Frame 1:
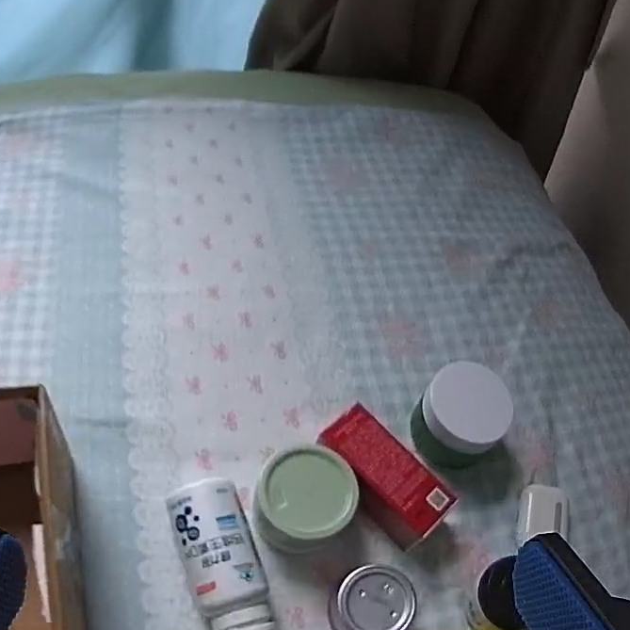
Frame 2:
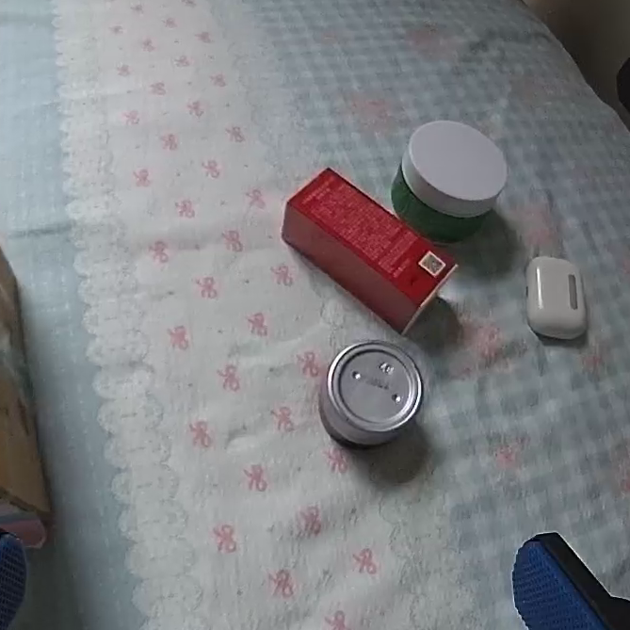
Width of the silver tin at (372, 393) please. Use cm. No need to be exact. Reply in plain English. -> A grasp on the silver tin at (372, 393) requires a jaw opening of about 6 centimetres.
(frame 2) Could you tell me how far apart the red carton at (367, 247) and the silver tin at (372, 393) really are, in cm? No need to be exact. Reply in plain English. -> The distance of the red carton at (367, 247) from the silver tin at (372, 393) is about 9 centimetres.
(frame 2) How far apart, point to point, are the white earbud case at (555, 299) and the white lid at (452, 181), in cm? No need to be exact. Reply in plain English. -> The distance from the white earbud case at (555, 299) to the white lid at (452, 181) is 10 centimetres.
